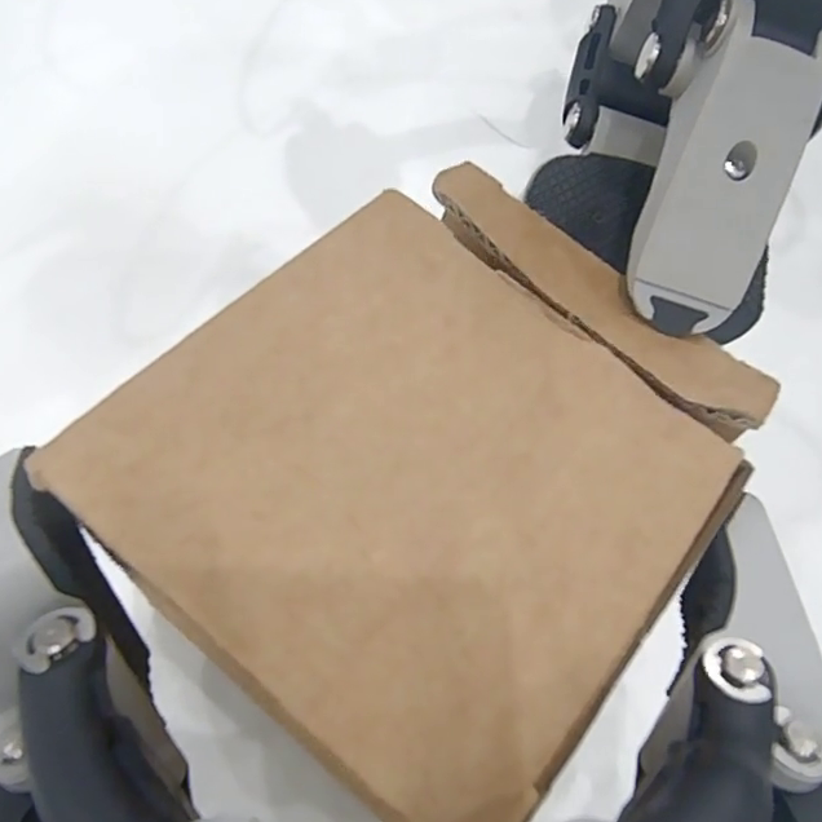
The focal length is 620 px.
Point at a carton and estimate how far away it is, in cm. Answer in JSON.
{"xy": [396, 548], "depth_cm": 8.4}
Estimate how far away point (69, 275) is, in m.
0.191
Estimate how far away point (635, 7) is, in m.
0.134
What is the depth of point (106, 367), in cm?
18.0
